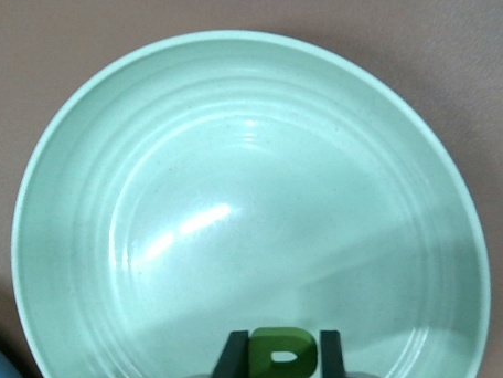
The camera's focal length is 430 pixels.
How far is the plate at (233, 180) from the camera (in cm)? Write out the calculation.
Real size ≈ 18.8 cm
Edge pixels: (13, 226), (474, 210)
Apparent size = sqrt((474 - 13)^2 + (226 - 210)^2) = 461 px
Depth = focal length * real size / apparent size = 430 * 18.8 / 461 = 17.5 cm
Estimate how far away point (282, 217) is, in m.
0.184
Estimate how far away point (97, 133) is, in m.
0.182
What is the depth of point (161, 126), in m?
0.185
